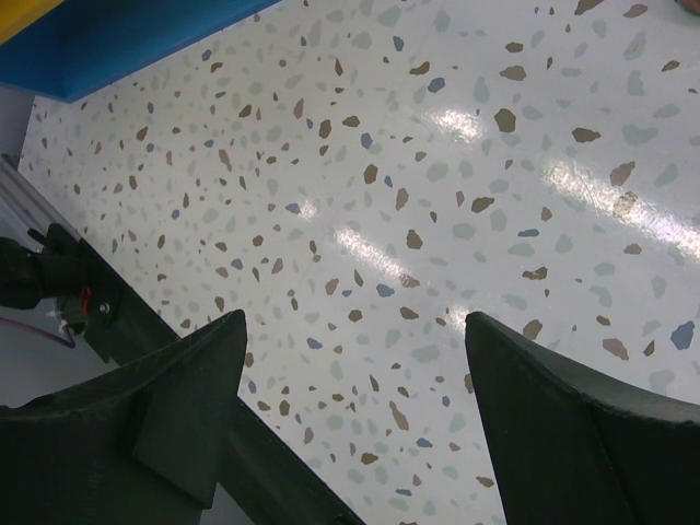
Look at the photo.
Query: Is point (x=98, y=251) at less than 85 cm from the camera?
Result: Yes
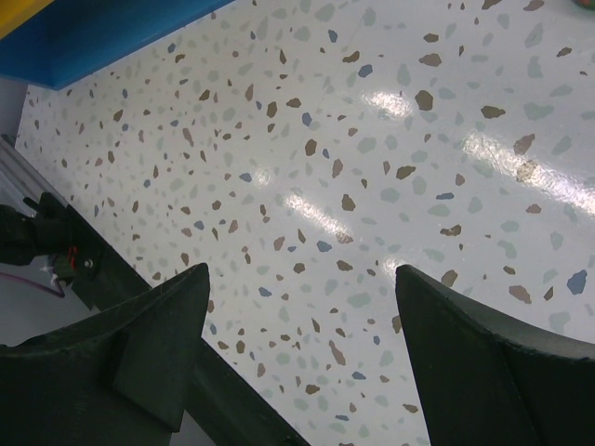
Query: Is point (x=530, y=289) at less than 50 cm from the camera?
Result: Yes
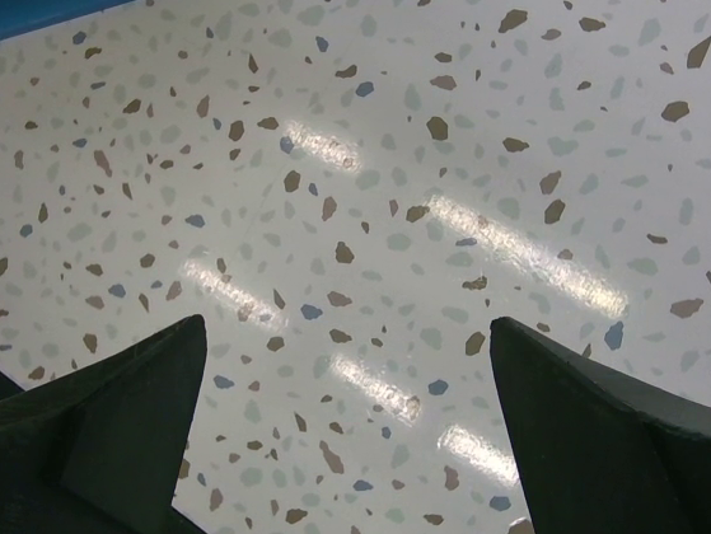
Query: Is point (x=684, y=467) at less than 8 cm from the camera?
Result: Yes
